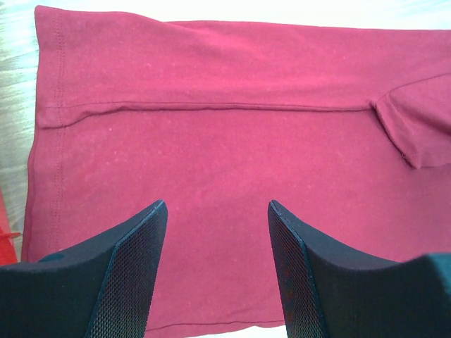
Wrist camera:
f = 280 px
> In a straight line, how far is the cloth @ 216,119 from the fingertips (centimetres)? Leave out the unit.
18.8
